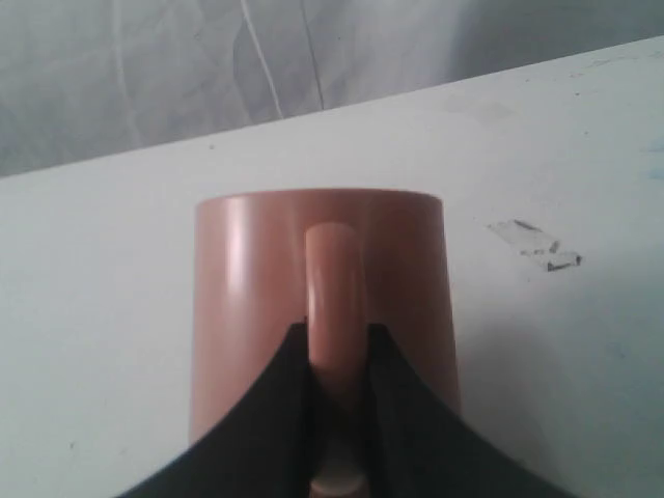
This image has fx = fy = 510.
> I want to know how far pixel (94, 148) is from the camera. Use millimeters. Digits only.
567
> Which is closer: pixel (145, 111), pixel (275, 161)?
pixel (275, 161)
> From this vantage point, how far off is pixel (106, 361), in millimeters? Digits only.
256
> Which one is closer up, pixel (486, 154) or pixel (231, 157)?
pixel (486, 154)
